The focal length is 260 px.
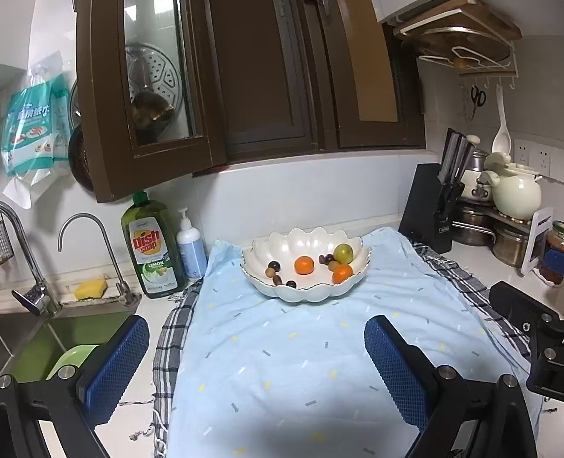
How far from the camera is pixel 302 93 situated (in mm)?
735

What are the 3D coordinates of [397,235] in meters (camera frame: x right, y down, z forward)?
(0.326, 0.015, 0.685)

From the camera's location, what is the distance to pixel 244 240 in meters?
0.69

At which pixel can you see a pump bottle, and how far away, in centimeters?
(191,249), 58.0 centimeters

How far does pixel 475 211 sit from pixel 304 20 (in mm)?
738

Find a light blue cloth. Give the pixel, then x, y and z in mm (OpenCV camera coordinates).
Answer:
[302,379], at (34, 212, 328)

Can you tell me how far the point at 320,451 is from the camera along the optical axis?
0.21 m

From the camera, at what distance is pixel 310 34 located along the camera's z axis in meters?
0.60

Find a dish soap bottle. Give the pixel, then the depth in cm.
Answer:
(152, 247), 51.4 cm

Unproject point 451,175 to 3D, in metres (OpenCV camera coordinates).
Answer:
(0.419, -0.135, 0.539)

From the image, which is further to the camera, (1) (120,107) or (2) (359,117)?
(2) (359,117)

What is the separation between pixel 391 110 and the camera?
29.31 inches

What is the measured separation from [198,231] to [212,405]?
0.45 m

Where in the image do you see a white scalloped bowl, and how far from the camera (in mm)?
(360, 256), 567 mm

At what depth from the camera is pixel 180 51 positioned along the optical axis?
1.541 feet

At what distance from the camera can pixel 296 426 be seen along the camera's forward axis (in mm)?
252

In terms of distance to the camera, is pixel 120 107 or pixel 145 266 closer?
pixel 120 107

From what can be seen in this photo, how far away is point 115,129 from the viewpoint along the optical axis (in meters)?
0.33

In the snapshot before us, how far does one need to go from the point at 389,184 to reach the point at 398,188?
39 millimetres

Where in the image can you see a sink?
[3, 349]

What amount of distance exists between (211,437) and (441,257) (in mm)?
642

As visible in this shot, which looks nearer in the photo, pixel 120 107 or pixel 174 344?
pixel 120 107
